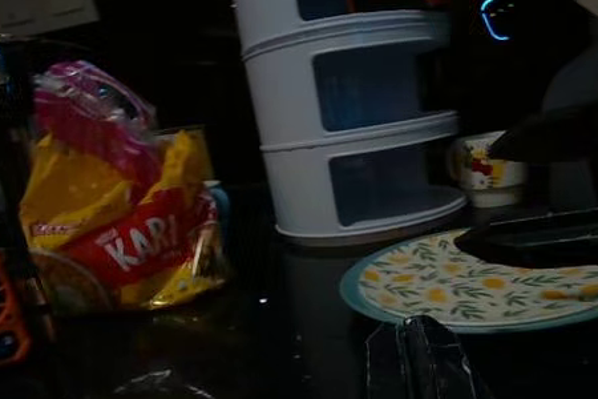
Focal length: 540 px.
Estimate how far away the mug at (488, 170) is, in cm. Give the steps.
Actual size ≈ 8.6 cm
Opposite edges: (483, 133), (493, 206)
Size in pixels = √((493 − 483)² + (206 − 133)²) = 74 px
Distance from the camera = focal length × actual size ÷ size in pixels = 540 × 8.6 ÷ 74 = 62.8 cm
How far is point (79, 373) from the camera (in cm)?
35.7
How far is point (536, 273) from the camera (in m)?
0.379
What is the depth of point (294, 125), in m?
0.550
